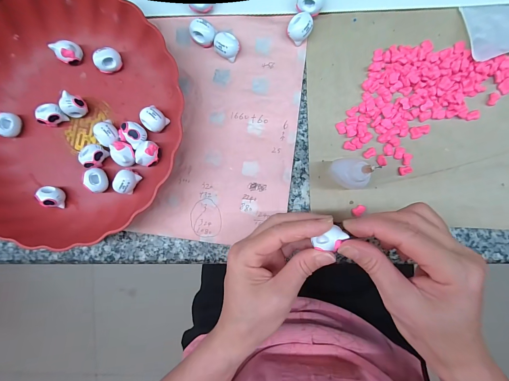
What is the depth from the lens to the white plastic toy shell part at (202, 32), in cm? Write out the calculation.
Edges: (203, 19), (203, 47)
Physical size across the view ≈ 2.9 cm
Apparent size = 47 − 19 = 28 px
Focal length ≈ 270 px
Distance from the camera = focal length × physical size ÷ apparent size = 270 × 2.9 ÷ 28 = 28.0 cm
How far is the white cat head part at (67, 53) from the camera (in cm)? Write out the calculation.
Edges: (48, 43), (80, 61)
Physical size across the view ≈ 3.9 cm
Apparent size = √((80 − 48)² + (61 − 43)²) = 37 px
Distance from the camera = focal length × physical size ÷ apparent size = 270 × 3.9 ÷ 37 = 28.5 cm
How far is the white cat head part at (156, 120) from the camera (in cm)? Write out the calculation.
Edges: (142, 108), (163, 129)
Physical size across the view ≈ 3.0 cm
Apparent size = √((163 − 142)² + (129 − 108)²) = 30 px
Distance from the camera = focal length × physical size ÷ apparent size = 270 × 3.0 ÷ 30 = 27.0 cm
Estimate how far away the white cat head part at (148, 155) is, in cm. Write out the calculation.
Edges: (147, 140), (147, 166)
Physical size across the view ≈ 2.7 cm
Apparent size = 166 − 140 = 26 px
Distance from the camera = focal length × physical size ÷ apparent size = 270 × 2.7 ÷ 26 = 28.0 cm
